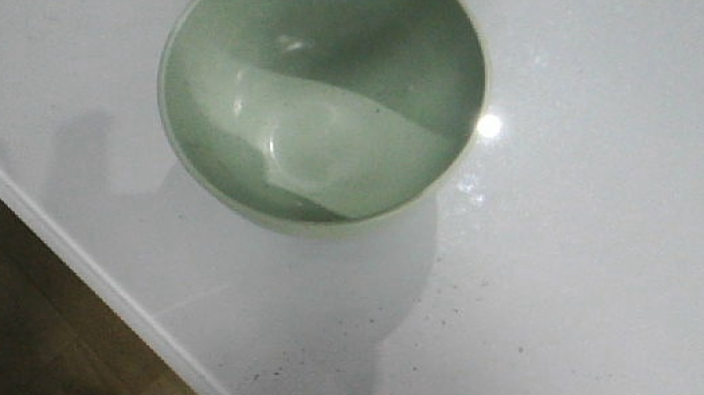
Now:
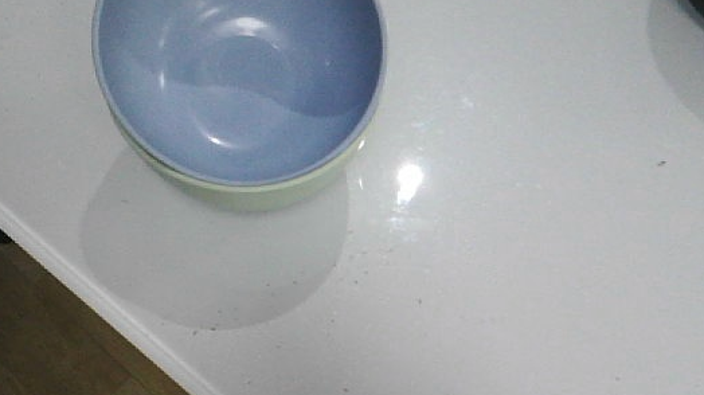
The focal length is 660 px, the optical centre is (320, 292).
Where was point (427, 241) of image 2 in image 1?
[529, 273]
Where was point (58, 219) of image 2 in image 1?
[110, 239]
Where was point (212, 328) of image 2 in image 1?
[277, 371]
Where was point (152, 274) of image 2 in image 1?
[211, 305]
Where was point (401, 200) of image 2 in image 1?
[496, 223]
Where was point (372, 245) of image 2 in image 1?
[463, 276]
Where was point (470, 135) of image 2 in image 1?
[586, 141]
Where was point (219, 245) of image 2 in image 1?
[286, 272]
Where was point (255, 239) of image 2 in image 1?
[327, 267]
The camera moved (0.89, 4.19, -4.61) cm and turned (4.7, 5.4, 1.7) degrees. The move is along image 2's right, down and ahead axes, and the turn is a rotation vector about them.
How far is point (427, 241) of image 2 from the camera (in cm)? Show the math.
In image 1: (529, 273)
Lens distortion: small
Without the rotation = (529, 273) rotated by (-4.7, -5.4, -1.7) degrees = (463, 322)
Shift in y = 322 - 241 = 81 px
Pixels from centre = 322 - 292 = 30 px
Depth = (focal length × move down - pixels from centre × move ahead) / shift = (660 × 4.19 - 30 × (-4.61)) / 81 = (2765.4 - (-138.3)) / 81 = 2903.7 / 81 = 35.8 cm
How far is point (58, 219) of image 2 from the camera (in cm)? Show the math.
In image 1: (110, 239)
Lens distortion: small
Without the rotation = (110, 239) rotated by (-4.7, -5.4, -1.7) degrees = (39, 300)
Shift in y = 300 - 219 = 81 px
Pixels from centre = 300 - 292 = 8 px
Depth = (focal length × move down - pixels from centre × move ahead) / shift = (660 × 4.19 - 8 × (-4.61)) / 81 = (2765.4 - (-36.88)) / 81 = 2802.28 / 81 = 34.6 cm
